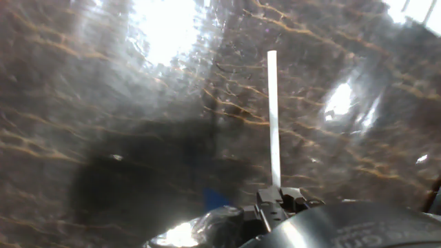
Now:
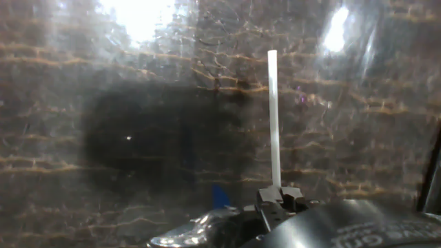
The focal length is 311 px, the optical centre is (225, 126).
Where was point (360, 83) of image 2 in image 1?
[357, 141]
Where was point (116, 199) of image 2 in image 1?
[95, 200]
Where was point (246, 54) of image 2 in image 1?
[257, 88]
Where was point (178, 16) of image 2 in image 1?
[202, 39]
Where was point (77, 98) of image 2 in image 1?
[87, 90]
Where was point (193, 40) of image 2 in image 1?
[211, 63]
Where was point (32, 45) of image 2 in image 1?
[59, 31]
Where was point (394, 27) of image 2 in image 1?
[399, 97]
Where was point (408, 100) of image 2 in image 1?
[401, 169]
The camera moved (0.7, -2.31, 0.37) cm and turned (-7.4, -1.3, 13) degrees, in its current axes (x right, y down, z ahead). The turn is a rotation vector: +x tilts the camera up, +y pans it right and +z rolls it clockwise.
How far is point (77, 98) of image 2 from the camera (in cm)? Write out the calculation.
Same point in image 1: (87, 90)
Lens distortion: small
With the camera's turn undone = (87, 90) rotated by (7.4, 1.3, -13) degrees = (84, 81)
Shift in y = 81 − 98 = -17 px
Pixels from centre = 81 − 126 = -45 px
Depth = (focal length × move down − pixels from centre × move ahead) / shift = (311 × (-2.31) − (-45) × 0.37) / (-17) = (-718.41 − (-16.65)) / (-17) = -701.76 / (-17) = 41.3 cm
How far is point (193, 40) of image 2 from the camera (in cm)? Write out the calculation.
Same point in image 1: (211, 63)
Lens distortion: small
With the camera's turn undone = (211, 63) rotated by (7.4, 1.3, -13) degrees = (199, 24)
Shift in y = 24 − 40 = -16 px
Pixels from centre = 24 − 126 = -102 px
Depth = (focal length × move down − pixels from centre × move ahead) / shift = (311 × (-2.31) − (-102) × 0.37) / (-16) = (-718.41 − (-37.74)) / (-16) = -680.67 / (-16) = 42.5 cm
